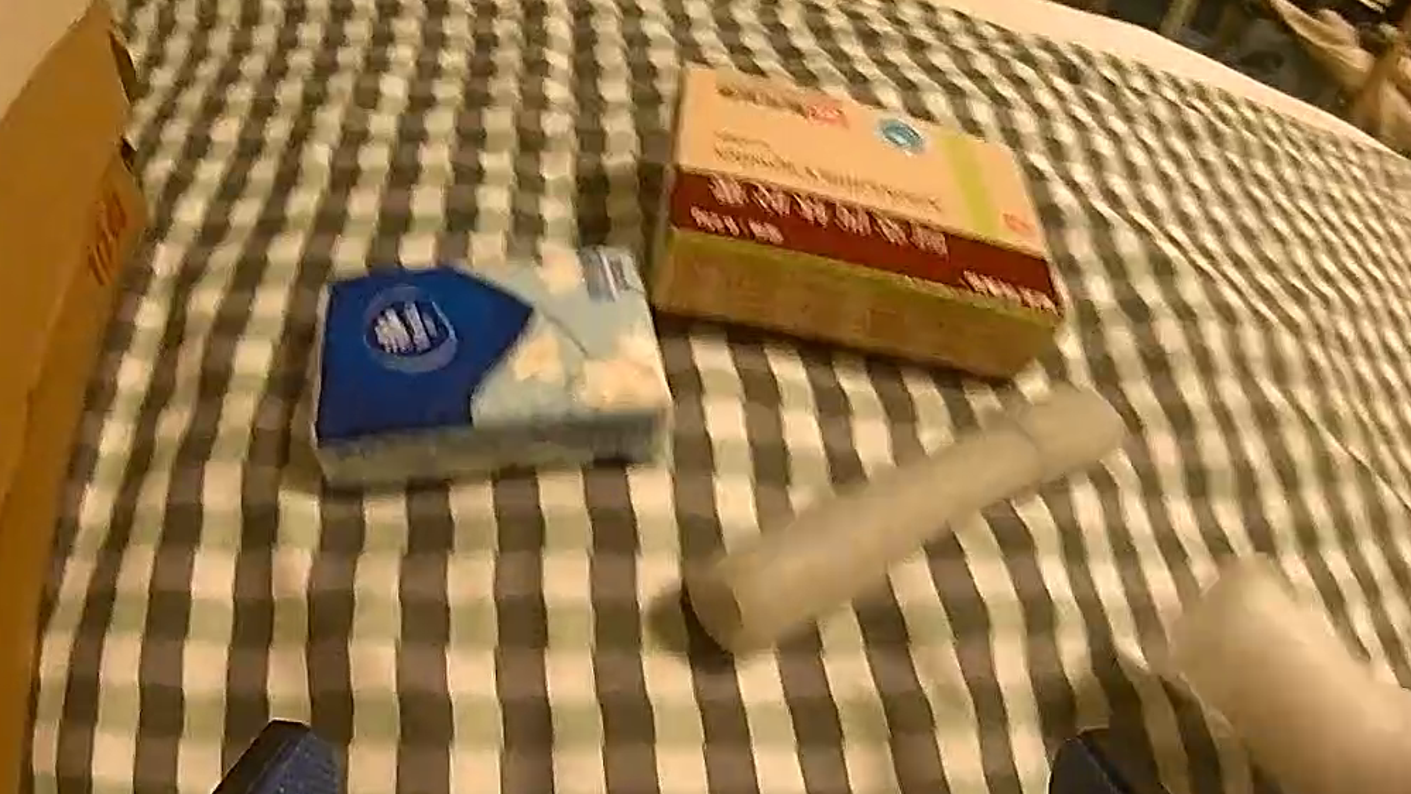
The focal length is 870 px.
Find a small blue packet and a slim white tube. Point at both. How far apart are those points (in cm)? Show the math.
Small blue packet: at (445, 368), depth ≈ 16.6 cm
Slim white tube: at (838, 546), depth ≈ 16.9 cm
Difference in the image plane ≈ 8.5 cm
Depth difference = 16.9 − 16.6 = 0.3 cm
Distance = √(difference in the image plane² + depth difference²) = √(8.5² + 0.3²) = 8.5 cm
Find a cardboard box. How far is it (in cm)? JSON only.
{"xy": [814, 215], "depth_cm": 19.7}
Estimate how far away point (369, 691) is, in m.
0.149
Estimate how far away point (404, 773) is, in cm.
14.2
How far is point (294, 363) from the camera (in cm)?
18.8
